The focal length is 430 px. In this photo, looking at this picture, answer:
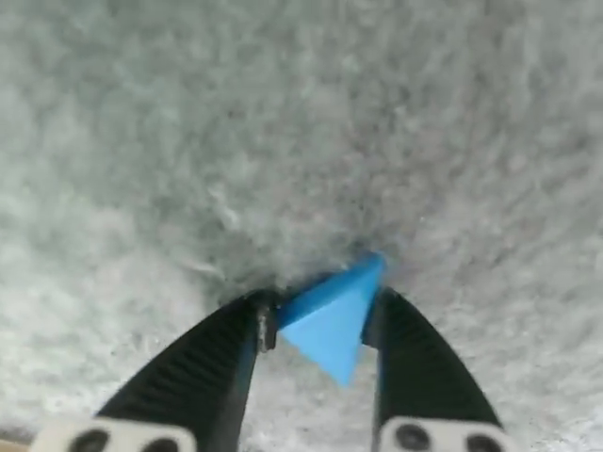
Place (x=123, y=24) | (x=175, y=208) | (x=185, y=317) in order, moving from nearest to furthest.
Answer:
(x=123, y=24) < (x=175, y=208) < (x=185, y=317)

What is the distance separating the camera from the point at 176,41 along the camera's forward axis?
0.08 metres

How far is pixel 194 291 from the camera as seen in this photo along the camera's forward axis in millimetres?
115

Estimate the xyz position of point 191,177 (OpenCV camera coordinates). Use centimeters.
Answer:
(-2.3, -1.0, 9.4)

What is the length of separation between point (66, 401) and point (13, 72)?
0.11 metres

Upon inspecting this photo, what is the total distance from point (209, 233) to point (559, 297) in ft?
0.32

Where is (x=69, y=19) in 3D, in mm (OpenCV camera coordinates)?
(-39, -35, 74)

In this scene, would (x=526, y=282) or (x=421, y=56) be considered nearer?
(x=421, y=56)

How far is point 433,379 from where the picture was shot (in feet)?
0.29

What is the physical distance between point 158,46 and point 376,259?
0.07m

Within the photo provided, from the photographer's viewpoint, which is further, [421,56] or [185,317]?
[185,317]

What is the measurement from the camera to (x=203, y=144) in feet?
0.29

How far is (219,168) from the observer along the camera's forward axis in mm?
93

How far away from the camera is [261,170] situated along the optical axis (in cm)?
9.4

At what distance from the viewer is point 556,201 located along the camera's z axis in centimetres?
10.1

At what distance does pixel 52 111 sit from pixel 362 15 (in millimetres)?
62

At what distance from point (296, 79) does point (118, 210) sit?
5.1cm

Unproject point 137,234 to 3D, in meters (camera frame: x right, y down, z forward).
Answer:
(-0.038, 0.003, 0.103)

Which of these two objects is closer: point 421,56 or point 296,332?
point 421,56

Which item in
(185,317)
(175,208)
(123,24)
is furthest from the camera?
(185,317)

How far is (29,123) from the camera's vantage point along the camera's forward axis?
86mm

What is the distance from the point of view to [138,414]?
7.9 cm

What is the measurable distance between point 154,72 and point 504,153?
2.92 inches
